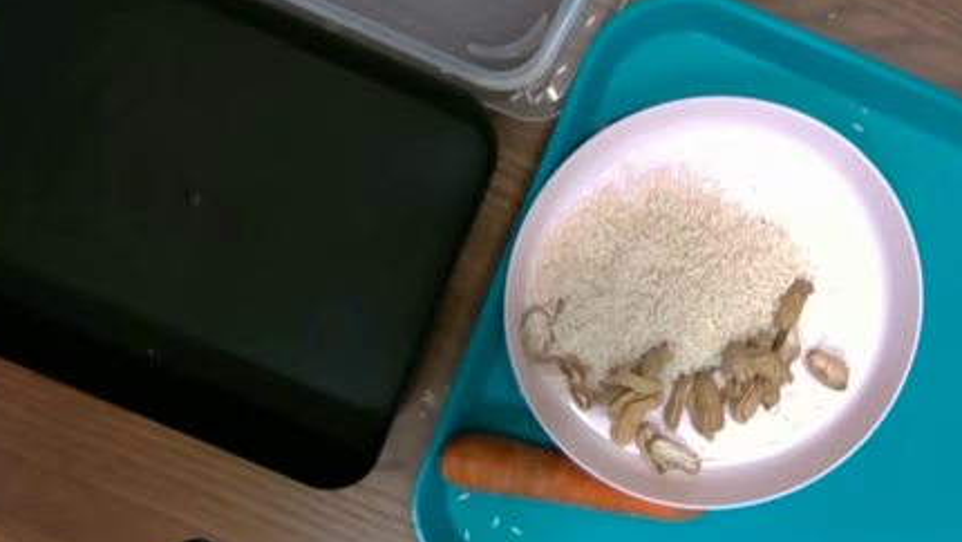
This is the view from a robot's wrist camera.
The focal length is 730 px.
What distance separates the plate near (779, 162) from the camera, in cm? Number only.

32.6

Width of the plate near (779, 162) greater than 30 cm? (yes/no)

no

